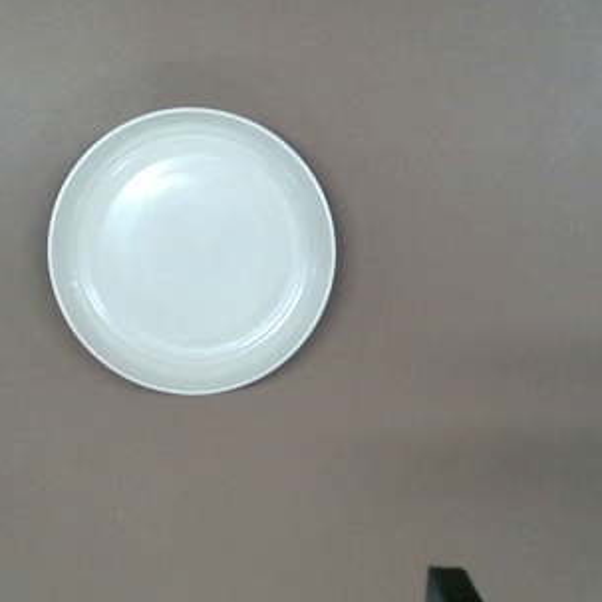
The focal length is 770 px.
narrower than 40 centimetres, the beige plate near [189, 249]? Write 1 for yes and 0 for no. 1
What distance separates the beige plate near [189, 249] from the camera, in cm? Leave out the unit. 55.2
